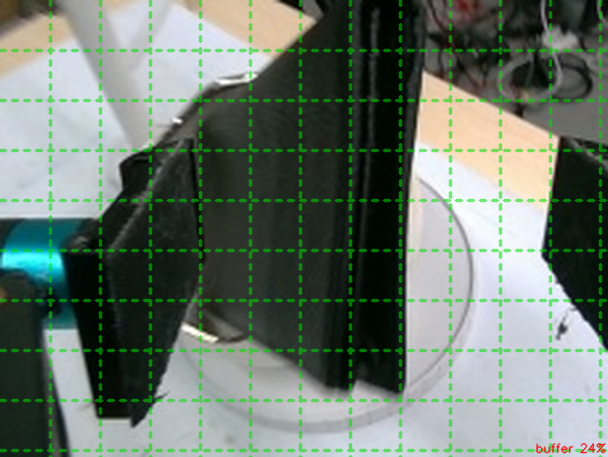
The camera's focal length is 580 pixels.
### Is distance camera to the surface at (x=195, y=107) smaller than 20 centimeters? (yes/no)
no

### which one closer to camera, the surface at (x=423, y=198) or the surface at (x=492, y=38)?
the surface at (x=423, y=198)

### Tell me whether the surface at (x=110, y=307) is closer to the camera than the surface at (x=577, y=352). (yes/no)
yes

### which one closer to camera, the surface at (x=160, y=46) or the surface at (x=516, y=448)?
the surface at (x=516, y=448)

